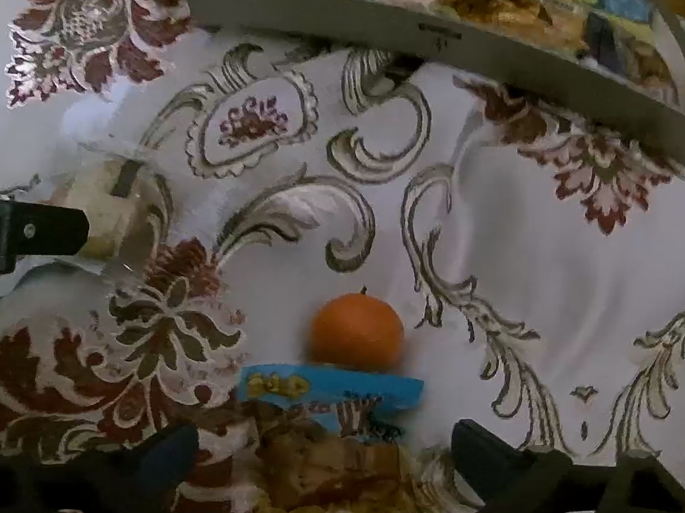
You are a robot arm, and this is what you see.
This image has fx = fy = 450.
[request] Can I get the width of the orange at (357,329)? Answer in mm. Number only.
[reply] 40
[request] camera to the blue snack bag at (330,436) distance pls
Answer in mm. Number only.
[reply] 153
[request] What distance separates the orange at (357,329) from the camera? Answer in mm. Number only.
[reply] 173
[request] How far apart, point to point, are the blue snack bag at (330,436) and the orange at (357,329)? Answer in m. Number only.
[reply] 0.043
